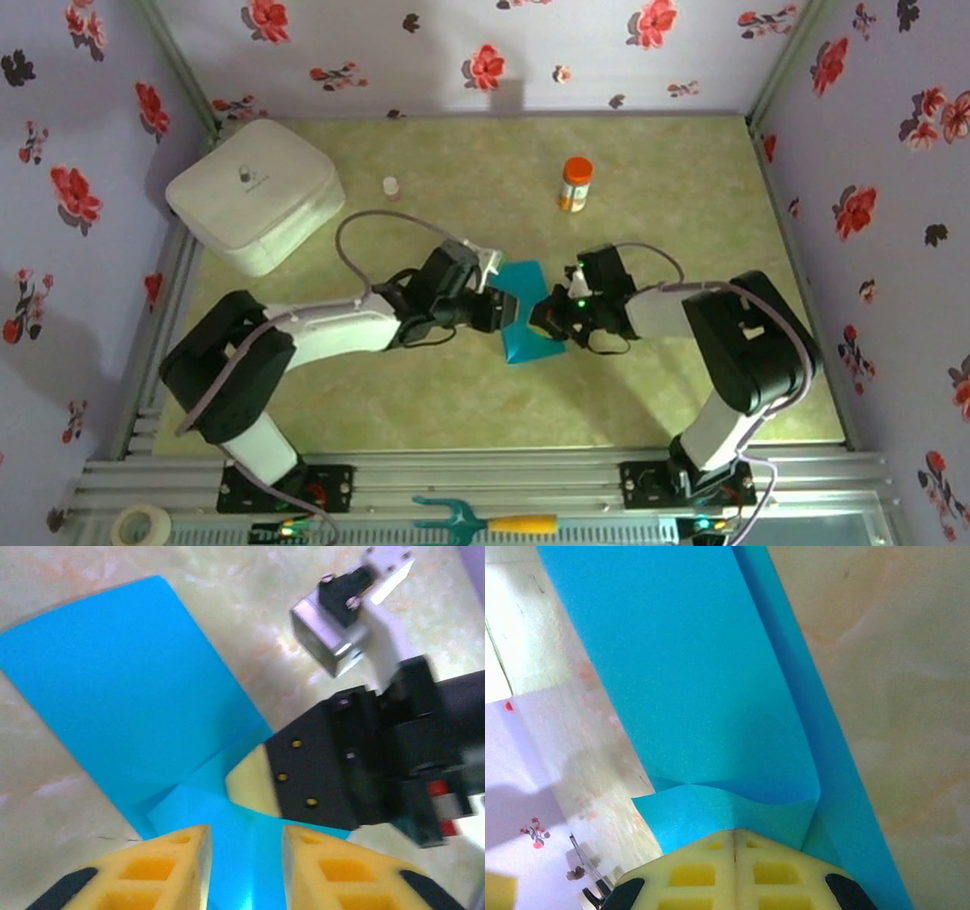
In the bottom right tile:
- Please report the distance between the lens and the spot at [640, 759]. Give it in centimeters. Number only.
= 13.4
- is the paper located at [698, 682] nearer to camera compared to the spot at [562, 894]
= yes
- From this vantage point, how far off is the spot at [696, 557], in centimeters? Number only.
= 6.2
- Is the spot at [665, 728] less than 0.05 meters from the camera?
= no
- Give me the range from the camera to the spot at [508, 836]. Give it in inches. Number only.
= 24.0
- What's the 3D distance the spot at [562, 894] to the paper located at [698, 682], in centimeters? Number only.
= 81.0
